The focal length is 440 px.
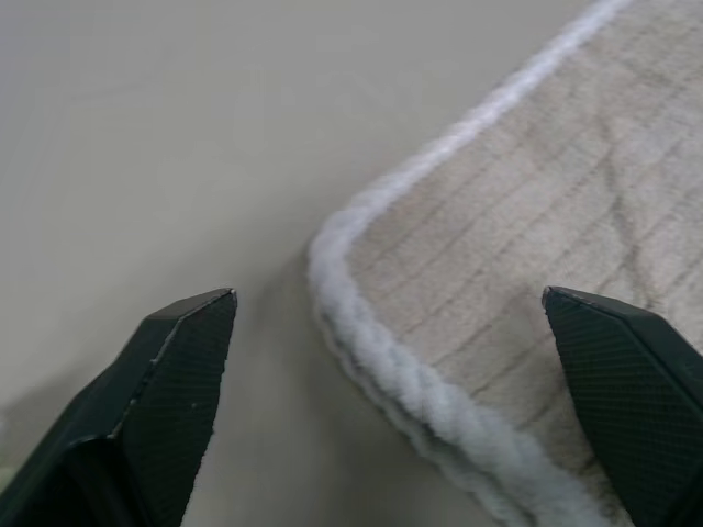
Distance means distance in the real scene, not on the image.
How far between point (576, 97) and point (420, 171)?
61mm

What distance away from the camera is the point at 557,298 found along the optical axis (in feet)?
0.308

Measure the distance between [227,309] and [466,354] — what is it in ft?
0.197

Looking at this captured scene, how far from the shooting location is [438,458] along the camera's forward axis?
0.102 m

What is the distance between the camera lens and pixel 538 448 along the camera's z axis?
9.4 centimetres

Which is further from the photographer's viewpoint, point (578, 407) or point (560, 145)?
point (560, 145)

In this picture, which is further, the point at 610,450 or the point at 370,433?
the point at 370,433

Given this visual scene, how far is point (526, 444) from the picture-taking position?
9.5cm

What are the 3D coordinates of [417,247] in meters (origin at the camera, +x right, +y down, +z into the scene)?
(0.020, -0.005, 0.129)

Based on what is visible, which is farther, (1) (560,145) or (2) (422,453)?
(1) (560,145)

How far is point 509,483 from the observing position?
0.092 metres

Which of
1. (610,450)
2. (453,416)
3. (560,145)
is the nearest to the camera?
(610,450)

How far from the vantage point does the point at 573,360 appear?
88 millimetres

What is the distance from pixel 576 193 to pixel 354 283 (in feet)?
0.236

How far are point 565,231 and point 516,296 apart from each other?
0.026m

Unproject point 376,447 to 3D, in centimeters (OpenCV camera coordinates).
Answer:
(0.6, 4.5, 10.7)

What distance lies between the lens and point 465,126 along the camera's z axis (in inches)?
5.85

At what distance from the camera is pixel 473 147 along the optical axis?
0.144 meters

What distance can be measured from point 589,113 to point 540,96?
17 mm

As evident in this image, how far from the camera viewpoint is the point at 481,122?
148 millimetres

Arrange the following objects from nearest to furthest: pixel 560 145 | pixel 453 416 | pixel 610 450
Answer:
pixel 610 450 → pixel 453 416 → pixel 560 145

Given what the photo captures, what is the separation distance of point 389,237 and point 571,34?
11.0 centimetres

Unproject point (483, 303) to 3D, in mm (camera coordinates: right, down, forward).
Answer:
(36, 10, 117)
